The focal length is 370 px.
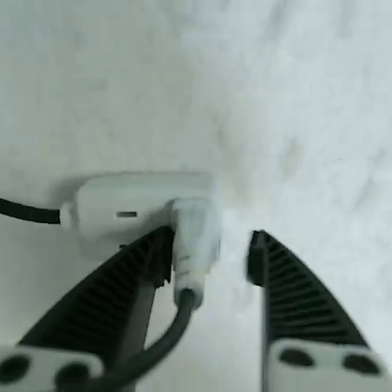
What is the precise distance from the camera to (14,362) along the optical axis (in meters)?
0.074

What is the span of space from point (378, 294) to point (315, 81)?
0.297 feet

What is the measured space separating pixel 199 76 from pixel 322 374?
9.4cm

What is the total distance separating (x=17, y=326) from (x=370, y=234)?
0.157 metres

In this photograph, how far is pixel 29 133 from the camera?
0.136m

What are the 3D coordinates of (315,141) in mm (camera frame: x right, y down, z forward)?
(42, -19, 132)

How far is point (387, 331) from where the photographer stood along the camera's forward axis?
160 millimetres

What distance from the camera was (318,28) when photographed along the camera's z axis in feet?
0.387

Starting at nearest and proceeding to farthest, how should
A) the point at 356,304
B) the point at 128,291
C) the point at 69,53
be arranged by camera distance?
the point at 128,291
the point at 69,53
the point at 356,304

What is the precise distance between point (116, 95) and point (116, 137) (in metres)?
0.015

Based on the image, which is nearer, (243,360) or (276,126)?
(276,126)

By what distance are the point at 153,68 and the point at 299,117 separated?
0.174ft

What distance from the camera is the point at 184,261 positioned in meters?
0.114

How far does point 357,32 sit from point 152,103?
0.070 m

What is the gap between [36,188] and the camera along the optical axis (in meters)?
0.144

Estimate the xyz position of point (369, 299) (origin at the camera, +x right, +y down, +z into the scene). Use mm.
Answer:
(71, 42, 155)

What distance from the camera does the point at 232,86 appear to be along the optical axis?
0.126 metres

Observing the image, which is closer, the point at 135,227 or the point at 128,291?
the point at 128,291

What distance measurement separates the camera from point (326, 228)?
144 mm

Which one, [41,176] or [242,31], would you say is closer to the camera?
[242,31]

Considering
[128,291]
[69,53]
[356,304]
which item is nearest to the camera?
[128,291]

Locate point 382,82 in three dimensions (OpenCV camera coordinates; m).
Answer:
(0.061, -0.037, 0.123)

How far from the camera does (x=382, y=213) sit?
140mm
